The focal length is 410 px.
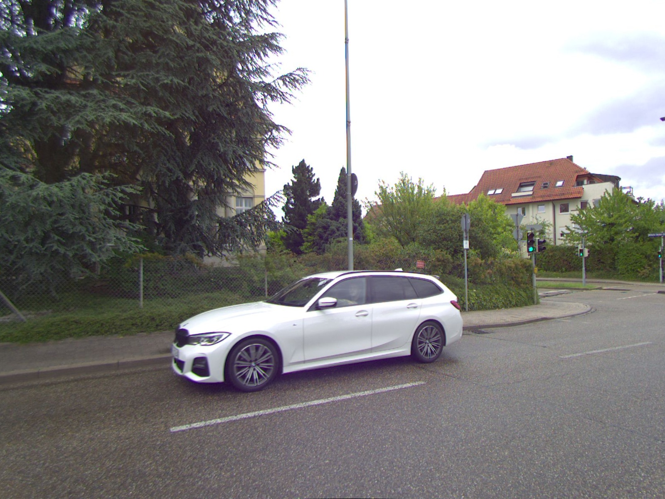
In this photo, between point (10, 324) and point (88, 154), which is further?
point (88, 154)

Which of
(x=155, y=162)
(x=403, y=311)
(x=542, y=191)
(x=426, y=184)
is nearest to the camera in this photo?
(x=403, y=311)

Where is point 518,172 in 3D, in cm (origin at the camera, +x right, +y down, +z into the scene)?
(2539, -1005, 5458)

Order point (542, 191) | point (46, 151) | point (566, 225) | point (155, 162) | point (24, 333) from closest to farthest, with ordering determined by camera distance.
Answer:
point (24, 333)
point (155, 162)
point (46, 151)
point (566, 225)
point (542, 191)

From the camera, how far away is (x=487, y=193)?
162ft

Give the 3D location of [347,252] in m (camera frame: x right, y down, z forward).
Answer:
(0.40, 0.08, 10.84)

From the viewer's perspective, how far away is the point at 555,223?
47871 millimetres

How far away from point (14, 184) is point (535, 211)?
51573mm

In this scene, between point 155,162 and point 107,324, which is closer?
point 107,324

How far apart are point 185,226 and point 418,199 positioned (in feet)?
35.8

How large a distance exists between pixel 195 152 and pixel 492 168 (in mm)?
56051

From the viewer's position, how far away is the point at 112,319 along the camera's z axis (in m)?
8.58

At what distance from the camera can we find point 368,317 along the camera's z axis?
589 centimetres

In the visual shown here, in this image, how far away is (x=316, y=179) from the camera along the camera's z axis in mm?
25609

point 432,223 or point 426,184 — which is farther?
point 426,184

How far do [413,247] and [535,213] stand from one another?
41.3 m

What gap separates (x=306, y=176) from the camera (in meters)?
25.4

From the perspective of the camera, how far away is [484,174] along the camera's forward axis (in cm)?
5847

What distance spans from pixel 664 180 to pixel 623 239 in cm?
1433

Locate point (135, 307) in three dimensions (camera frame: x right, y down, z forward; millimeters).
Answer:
(-4172, 1176, 8934)

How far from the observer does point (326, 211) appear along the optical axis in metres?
23.1

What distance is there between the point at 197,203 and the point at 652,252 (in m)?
40.4

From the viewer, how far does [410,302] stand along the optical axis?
6373 mm
